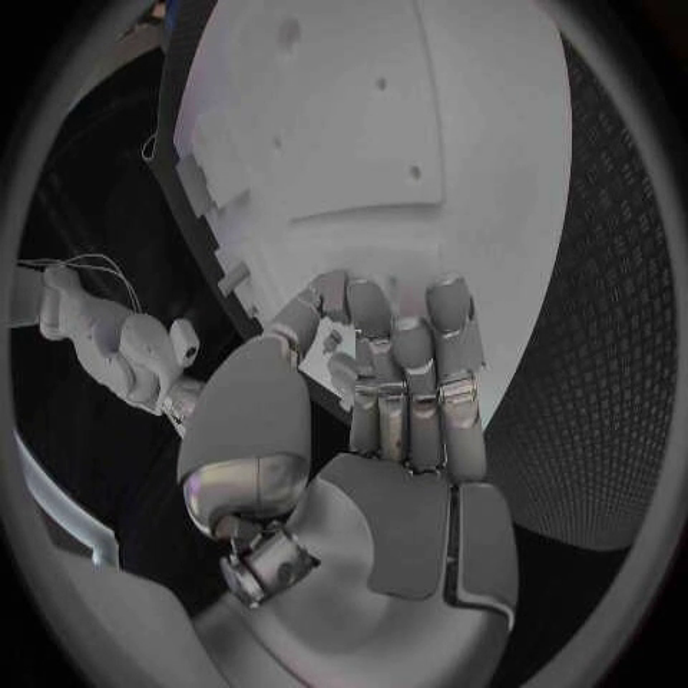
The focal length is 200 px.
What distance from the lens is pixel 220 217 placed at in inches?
8.15

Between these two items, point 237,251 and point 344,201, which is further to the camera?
point 237,251

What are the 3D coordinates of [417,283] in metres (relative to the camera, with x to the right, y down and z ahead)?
(0.036, -0.025, 0.097)

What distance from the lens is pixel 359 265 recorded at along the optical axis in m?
0.114

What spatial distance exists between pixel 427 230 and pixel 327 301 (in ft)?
0.211

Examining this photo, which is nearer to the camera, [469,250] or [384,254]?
[469,250]

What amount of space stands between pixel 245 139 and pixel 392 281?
0.138 meters

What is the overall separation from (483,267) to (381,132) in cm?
6.5

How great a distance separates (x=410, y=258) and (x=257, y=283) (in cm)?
18.9

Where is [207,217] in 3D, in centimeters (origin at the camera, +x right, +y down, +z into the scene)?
(-22.0, -15.9, 23.7)

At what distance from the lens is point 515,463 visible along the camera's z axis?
0.139m

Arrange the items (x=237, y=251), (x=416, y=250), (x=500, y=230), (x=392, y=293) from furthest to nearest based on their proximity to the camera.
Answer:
(x=237, y=251), (x=392, y=293), (x=416, y=250), (x=500, y=230)

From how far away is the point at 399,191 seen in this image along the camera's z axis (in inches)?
2.91

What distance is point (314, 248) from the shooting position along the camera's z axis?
13.1cm

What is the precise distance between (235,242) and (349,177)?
201 mm

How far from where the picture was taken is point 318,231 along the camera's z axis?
12.7cm

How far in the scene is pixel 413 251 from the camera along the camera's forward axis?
8.8 centimetres

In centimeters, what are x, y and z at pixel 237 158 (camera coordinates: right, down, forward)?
(-9.3, -12.4, 12.2)

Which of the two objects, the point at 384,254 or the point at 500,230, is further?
the point at 384,254

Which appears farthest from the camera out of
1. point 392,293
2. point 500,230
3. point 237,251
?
point 237,251

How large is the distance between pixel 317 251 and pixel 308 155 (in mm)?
53

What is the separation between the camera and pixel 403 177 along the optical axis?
6.9 centimetres

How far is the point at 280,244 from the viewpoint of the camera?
162 millimetres
